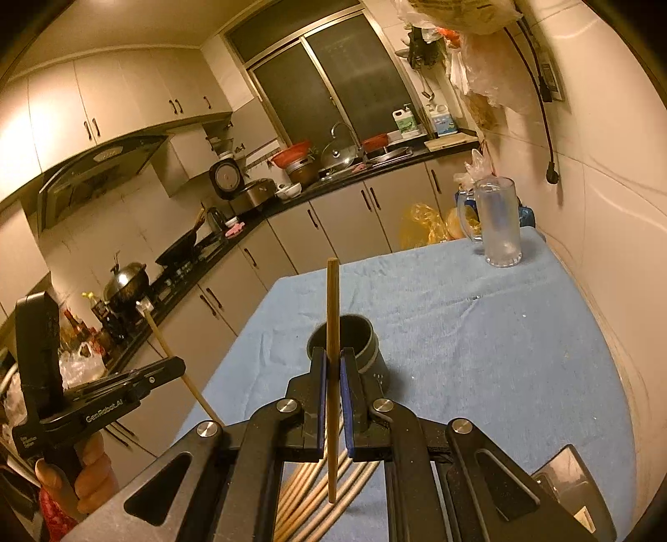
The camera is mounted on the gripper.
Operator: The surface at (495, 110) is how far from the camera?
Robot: Roughly 60.6 cm
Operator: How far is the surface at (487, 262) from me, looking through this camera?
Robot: Roughly 42.2 cm
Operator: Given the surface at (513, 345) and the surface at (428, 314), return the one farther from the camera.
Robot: The surface at (428, 314)
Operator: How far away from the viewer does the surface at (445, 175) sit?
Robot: Roughly 119.2 cm
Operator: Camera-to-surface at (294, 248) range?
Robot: Roughly 179.4 cm
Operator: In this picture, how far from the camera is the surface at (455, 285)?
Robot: Roughly 41.7 cm
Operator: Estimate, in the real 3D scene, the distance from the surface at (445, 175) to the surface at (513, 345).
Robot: Roughly 121.6 cm
